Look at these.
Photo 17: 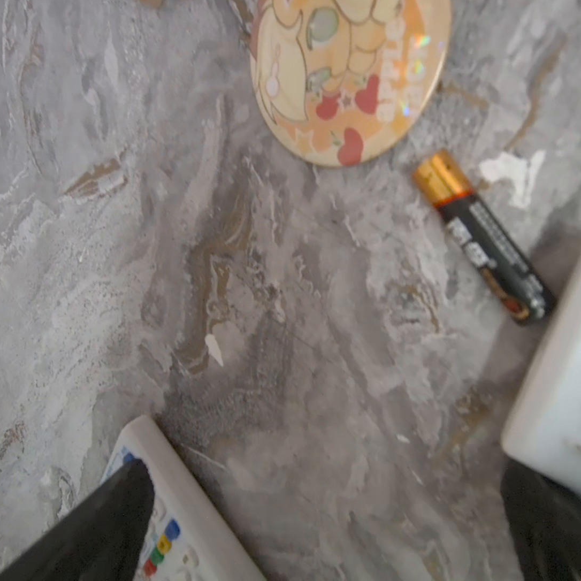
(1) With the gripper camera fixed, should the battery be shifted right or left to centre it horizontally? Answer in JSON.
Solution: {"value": "left"}
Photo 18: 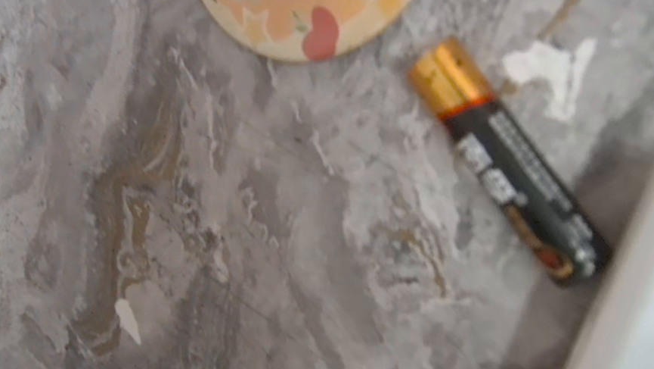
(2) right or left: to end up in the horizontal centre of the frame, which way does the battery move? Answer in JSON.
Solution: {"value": "left"}
